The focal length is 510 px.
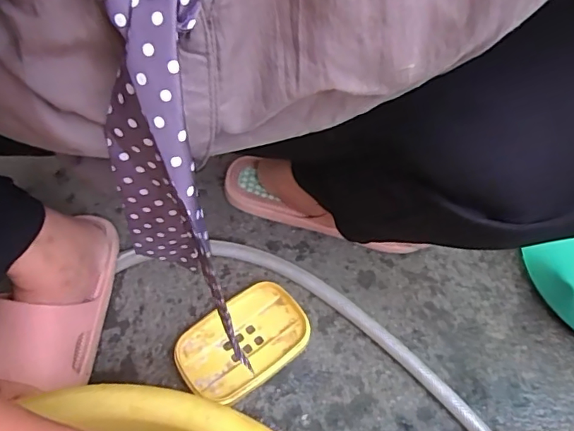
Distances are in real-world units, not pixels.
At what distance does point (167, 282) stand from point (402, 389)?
292 millimetres

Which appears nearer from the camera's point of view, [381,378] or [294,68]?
[294,68]

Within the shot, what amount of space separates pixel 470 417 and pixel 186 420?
12.09 inches

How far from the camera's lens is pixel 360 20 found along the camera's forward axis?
19.7cm

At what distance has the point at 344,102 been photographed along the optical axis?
0.819ft

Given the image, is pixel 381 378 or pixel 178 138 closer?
pixel 178 138

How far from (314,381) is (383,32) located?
0.428 meters

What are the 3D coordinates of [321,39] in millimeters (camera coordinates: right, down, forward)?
(14, -70, 206)

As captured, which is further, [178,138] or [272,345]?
[272,345]

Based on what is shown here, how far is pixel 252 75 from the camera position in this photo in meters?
0.235

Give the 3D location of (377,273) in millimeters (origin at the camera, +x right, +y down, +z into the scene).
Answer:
(109, 71, 622)

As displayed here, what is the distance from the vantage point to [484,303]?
24.05 inches

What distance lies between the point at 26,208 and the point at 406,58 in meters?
0.374

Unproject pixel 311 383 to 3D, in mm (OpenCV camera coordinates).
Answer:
(26, 182, 548)

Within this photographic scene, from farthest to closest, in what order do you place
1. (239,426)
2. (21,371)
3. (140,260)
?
(140,260) → (21,371) → (239,426)

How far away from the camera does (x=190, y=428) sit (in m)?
0.369

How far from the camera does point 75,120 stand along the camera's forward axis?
0.746ft

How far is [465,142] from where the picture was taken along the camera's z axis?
28.1 centimetres

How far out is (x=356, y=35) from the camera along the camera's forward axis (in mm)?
203

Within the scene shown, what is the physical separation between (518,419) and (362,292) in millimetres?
209

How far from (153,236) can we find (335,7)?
174 millimetres

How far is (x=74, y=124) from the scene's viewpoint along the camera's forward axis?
8.95 inches

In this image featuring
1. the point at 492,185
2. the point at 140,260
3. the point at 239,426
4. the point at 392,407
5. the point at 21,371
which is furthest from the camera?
the point at 140,260
